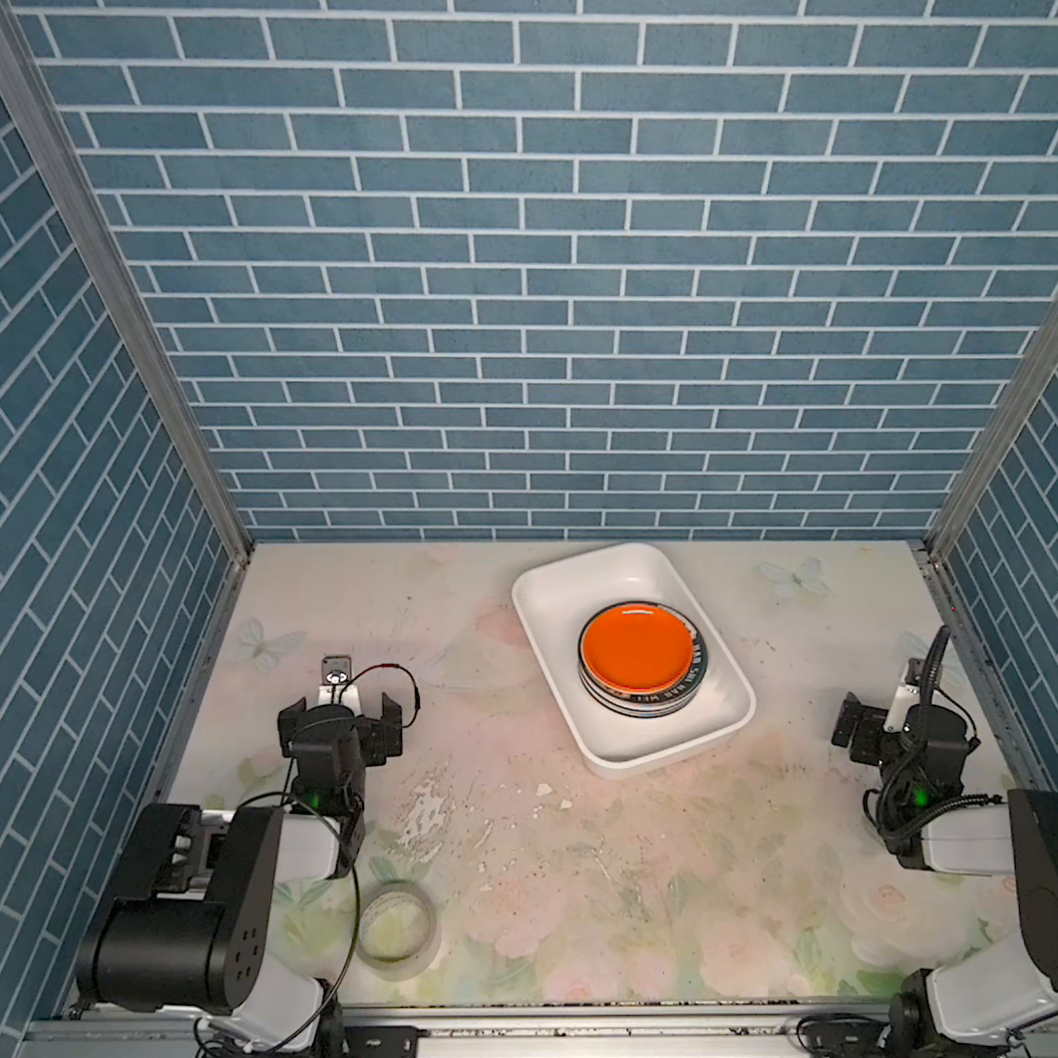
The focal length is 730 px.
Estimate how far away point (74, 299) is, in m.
0.878
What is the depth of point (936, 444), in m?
1.135
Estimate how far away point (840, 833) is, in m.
0.930
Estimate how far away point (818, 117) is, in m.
0.798
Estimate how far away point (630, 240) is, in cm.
90.1
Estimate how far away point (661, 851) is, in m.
0.907
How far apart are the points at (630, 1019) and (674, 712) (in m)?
0.380
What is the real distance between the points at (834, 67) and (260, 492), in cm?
97.6
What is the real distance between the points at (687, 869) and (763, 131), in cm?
84.9
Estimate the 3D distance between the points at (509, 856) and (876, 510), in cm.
83.6
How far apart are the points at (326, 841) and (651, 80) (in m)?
0.833
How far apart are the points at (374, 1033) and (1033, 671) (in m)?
0.971
